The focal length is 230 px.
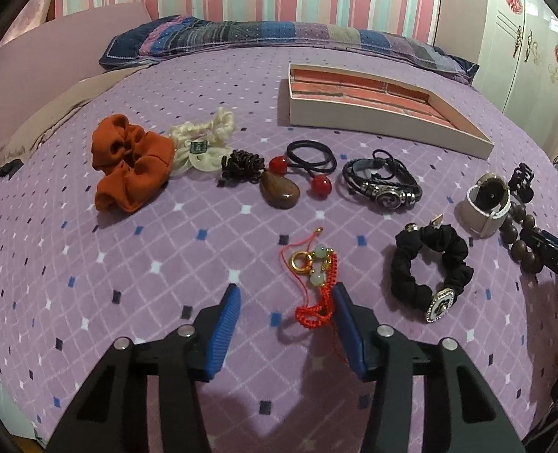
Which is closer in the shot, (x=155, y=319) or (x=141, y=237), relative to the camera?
(x=155, y=319)

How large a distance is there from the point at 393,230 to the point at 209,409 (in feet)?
0.55

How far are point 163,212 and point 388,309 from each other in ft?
0.55

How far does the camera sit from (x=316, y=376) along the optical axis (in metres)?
0.10

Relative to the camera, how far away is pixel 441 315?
0.11 metres

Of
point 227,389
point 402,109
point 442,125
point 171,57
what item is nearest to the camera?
point 227,389

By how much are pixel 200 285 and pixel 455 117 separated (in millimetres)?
501

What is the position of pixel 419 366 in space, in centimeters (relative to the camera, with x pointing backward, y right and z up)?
(-5.6, 4.7, -4.7)

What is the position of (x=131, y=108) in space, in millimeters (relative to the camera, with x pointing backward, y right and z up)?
(-343, -299, 237)

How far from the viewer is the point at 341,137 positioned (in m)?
0.24

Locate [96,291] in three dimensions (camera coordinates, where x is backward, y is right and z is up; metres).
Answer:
(-0.117, -0.127, -0.045)

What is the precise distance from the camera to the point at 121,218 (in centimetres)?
15.4

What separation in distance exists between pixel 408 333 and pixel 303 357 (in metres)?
0.06

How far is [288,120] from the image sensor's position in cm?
26.2

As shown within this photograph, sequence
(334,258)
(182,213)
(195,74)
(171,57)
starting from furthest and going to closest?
(171,57) > (195,74) > (182,213) > (334,258)

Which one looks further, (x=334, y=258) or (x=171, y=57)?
(x=171, y=57)

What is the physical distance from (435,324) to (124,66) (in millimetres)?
1359

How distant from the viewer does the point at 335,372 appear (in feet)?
0.33

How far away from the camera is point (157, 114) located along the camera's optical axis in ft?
0.97

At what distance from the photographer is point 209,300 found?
12.3cm

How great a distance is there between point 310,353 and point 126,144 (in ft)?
0.70

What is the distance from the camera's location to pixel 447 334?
103 mm

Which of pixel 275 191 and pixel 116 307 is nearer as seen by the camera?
pixel 116 307
